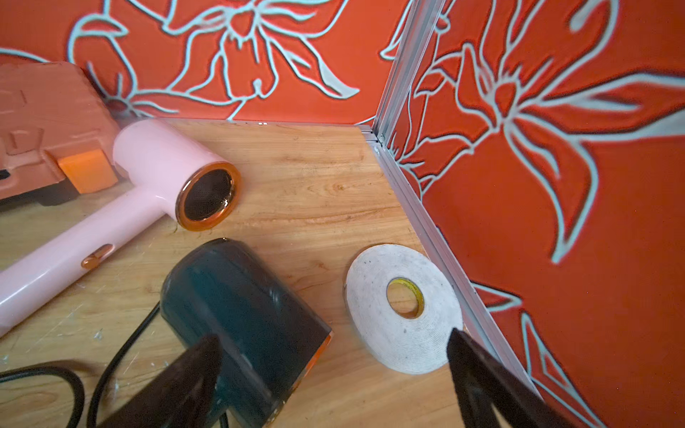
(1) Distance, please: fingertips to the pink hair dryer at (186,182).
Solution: Roughly 194 mm.
